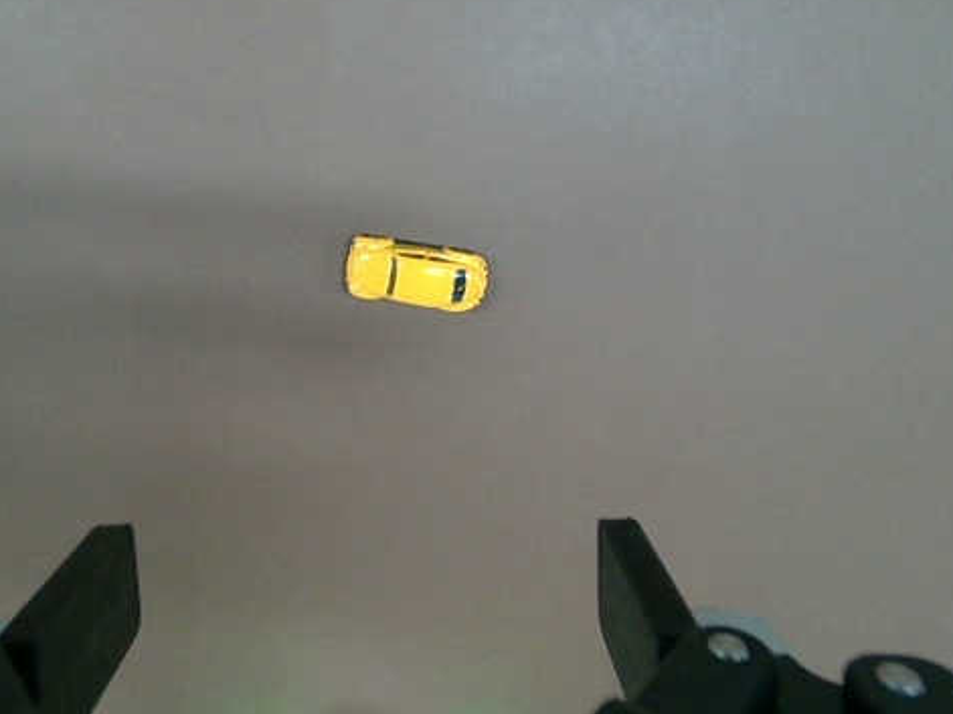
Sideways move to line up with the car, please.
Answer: right by 1 centimeter
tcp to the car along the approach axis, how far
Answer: ~41 centimeters
